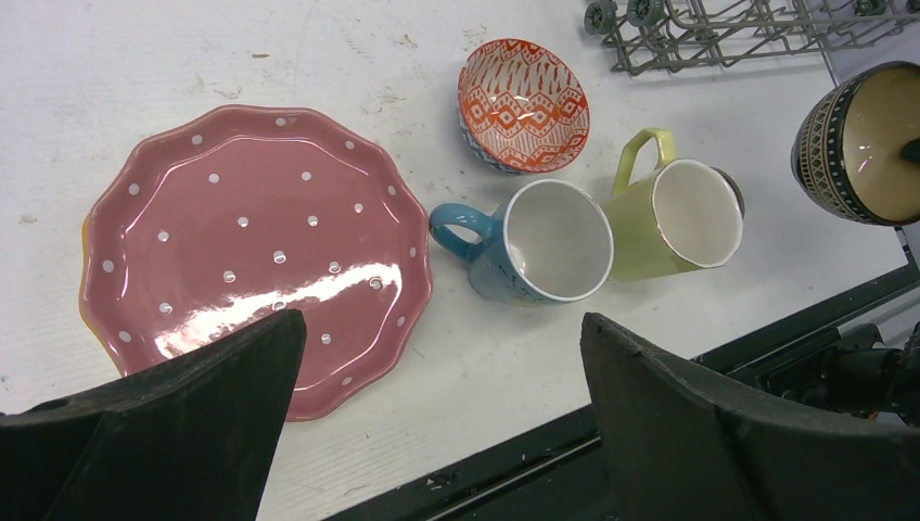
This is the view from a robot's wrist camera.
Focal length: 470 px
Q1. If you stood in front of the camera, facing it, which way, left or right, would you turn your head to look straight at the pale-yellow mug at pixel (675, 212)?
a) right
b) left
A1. b) left

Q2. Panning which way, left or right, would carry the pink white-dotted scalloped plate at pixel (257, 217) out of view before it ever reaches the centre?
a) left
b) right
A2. b) right

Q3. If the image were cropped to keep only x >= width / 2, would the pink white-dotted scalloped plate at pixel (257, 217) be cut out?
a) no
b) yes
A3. b) yes

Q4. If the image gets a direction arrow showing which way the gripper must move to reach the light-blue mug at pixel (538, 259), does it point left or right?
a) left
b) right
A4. b) right

